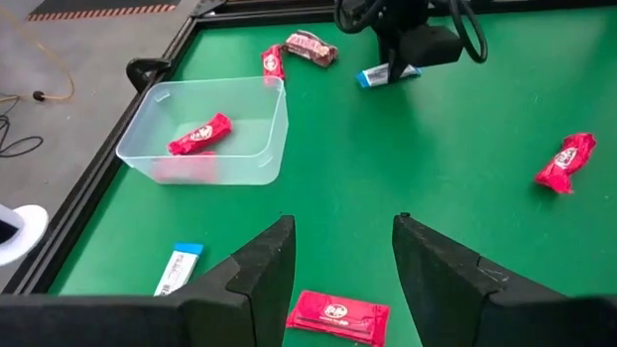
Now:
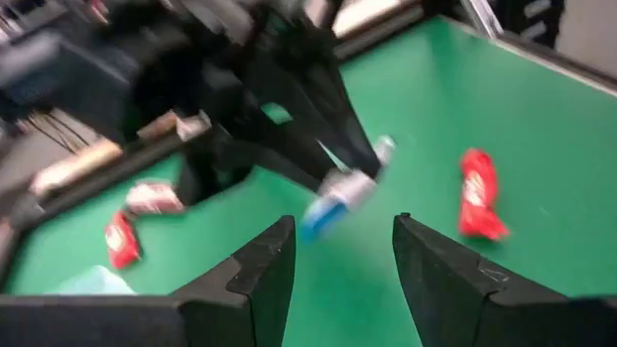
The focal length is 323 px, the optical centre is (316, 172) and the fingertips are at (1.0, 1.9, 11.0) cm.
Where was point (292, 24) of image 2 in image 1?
out of view
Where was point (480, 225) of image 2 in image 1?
[552, 180]
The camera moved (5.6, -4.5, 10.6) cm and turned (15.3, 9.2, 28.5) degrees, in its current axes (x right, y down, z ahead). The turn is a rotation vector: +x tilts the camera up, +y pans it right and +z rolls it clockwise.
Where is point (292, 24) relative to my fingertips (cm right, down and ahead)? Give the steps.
Match in image 1: out of view, so can't triangulate
Estimated depth ≈ 14.4 cm
Right of the camera = (x - centre x) * depth / focal length = (292 - 316) * 14.4 / 323 = -1.1 cm
Down from the camera = (y - centre y) * depth / focal length = (24 - 172) * 14.4 / 323 = -6.6 cm
Offset = (right, down, depth) - fingertips = (-1.1, -6.6, 14.4) - (1.0, 1.9, 11.0) = (-2.1, -8.5, 3.4) cm
Between the fingers? no
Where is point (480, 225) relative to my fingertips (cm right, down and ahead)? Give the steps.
Match in image 1: (552, 180)
Lens distortion: small
Corrected for the turn = (552, 180) rotated by (-15.3, -9.2, -28.5) degrees = (479, 167)
Shift in y = 167 - 225 = -58 px
Pixels from centre = 167 - 172 = -5 px
Depth = (focal length * move down - pixels from centre * move ahead) / shift = (323 * (-4.5) - (-5) * 10.6) / (-58) = (-1453.5 - (-53)) / (-58) = -1400.5 / (-58) = 24.1 cm
Right of the camera ≈ 12.4 cm
Down from the camera ≈ 4.0 cm
Offset = (right, down, depth) - fingertips = (12.4, 4.0, 24.1) - (1.0, 1.9, 11.0) = (11.4, 2.1, 13.1) cm
Between the fingers? no
